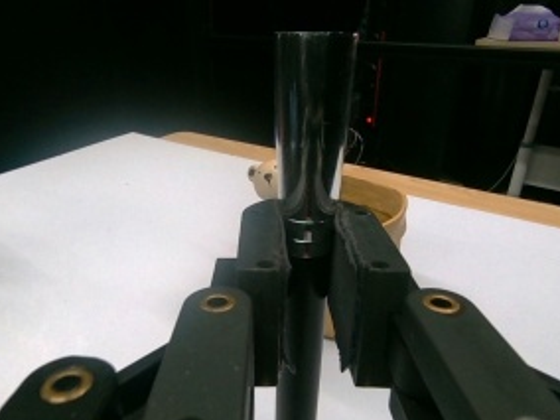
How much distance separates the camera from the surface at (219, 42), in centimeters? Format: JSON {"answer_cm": 143.8}
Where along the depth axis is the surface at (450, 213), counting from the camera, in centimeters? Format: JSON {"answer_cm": 39.4}
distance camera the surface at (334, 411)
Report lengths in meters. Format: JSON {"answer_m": 0.207}
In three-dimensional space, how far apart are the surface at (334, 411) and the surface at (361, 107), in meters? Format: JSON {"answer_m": 1.996}
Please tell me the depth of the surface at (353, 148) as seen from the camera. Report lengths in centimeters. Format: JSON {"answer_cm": 202.6}
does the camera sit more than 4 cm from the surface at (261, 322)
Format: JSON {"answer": true}
